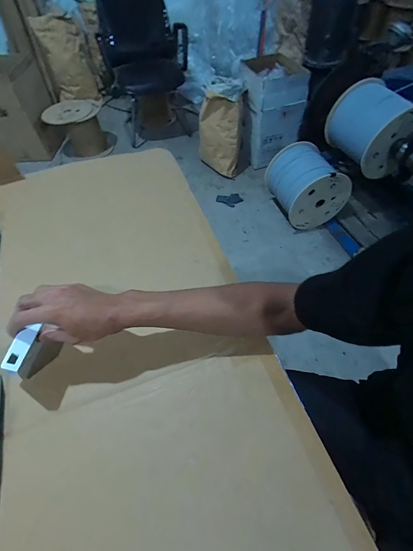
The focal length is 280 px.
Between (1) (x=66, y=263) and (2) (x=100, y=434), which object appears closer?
(2) (x=100, y=434)

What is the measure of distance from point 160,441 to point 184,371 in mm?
95

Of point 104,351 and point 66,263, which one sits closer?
point 104,351

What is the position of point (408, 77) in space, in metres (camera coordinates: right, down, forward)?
(0.904, -0.887, 1.241)

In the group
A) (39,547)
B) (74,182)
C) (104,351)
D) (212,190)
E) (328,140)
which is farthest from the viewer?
(212,190)

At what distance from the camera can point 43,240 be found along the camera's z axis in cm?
74.7

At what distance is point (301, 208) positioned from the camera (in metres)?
1.428

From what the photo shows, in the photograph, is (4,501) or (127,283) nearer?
(4,501)

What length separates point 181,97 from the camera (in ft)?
6.754

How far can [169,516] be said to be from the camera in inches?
13.04

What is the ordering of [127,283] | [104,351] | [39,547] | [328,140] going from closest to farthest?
[39,547], [104,351], [127,283], [328,140]

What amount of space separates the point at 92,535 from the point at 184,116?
241.0 cm

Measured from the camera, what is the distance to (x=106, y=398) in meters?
0.402

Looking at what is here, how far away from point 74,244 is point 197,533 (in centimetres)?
70.6

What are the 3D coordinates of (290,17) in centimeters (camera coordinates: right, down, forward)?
(46.8, -143.2, 153.5)

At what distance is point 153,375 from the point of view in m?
0.419

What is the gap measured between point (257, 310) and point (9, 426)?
38.7cm

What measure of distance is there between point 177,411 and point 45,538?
0.198 m

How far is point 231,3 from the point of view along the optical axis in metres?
2.090

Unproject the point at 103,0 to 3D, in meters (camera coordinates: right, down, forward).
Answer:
(-0.668, -1.772, 1.785)

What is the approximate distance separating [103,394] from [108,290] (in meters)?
0.465

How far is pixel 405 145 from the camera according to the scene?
3.884 ft

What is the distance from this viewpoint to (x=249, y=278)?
137.1cm
